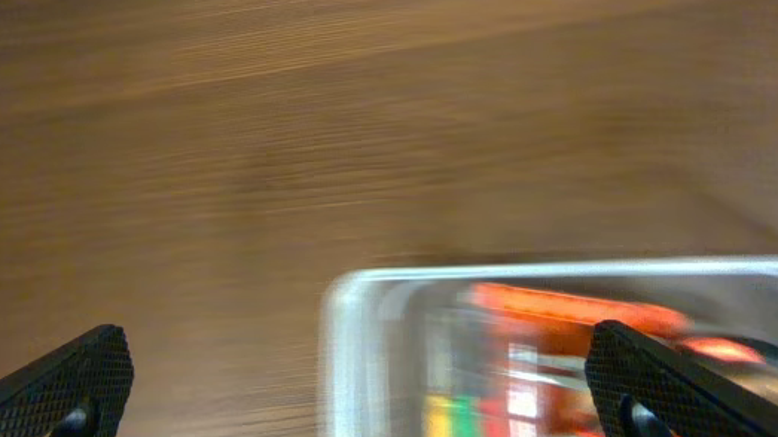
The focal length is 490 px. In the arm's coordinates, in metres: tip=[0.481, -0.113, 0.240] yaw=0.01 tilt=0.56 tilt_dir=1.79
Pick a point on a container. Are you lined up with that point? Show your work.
Container: at (763, 298)
Going straight down, the gripper lands at: (404, 260)
Error right in the image ~ 0.232 m
Error up in the image ~ -0.019 m
Image right, in the arm's axes = (cos(yaw), sin(yaw)) = (cos(0.01), sin(0.01)) = (1.000, 0.010)
Image up, in the arm's axes = (-sin(yaw), cos(yaw)) = (-0.010, 1.000)
Move = error right * image right + error up * image up = 0.232 * (1.000, 0.010) + (-0.019) * (-0.010, 1.000) = (0.232, -0.017) m
Goal = tip + move = (0.481, -0.113) + (0.232, -0.017) = (0.713, -0.130) m
Distance to move = sqrt(0.232**2 + (-0.017)**2) = 0.233 m
Lined up (within 0.02 m)? 0.233 >= 0.02, so no
